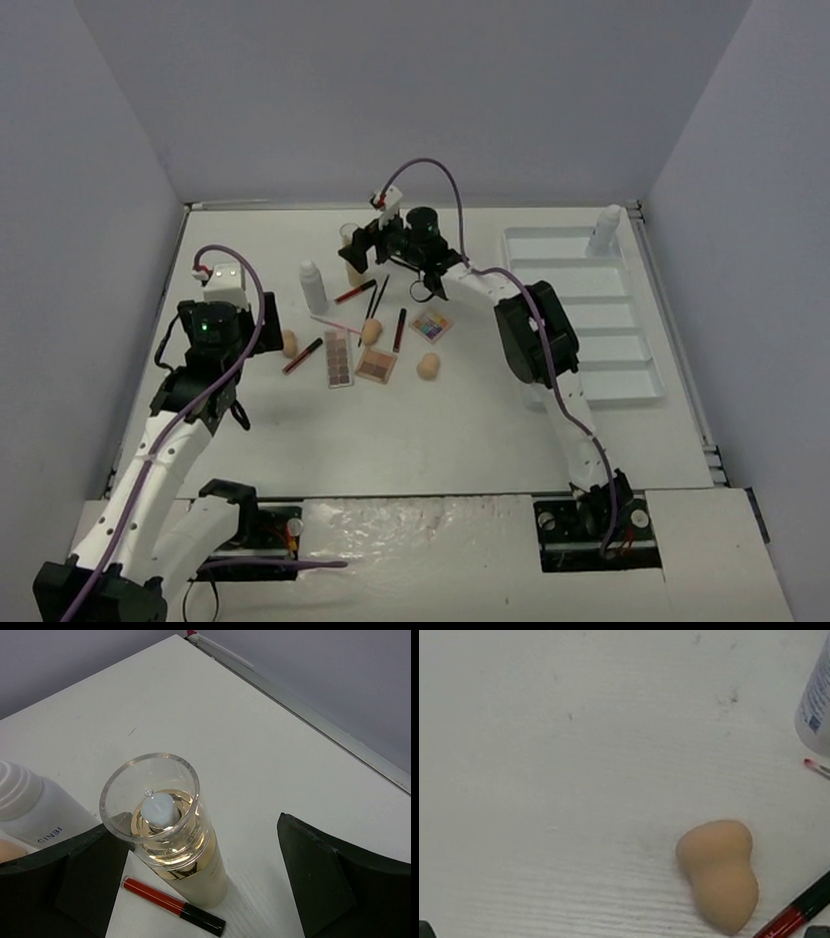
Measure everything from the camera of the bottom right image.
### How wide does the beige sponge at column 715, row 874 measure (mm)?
Roughly 34 mm.

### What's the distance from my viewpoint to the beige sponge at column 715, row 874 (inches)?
Roughly 12 in.

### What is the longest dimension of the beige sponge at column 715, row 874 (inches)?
Roughly 2 in.

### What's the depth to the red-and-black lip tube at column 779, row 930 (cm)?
Roughly 32 cm.

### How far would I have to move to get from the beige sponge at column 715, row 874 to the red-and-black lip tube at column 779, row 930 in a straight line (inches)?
Roughly 2 in.

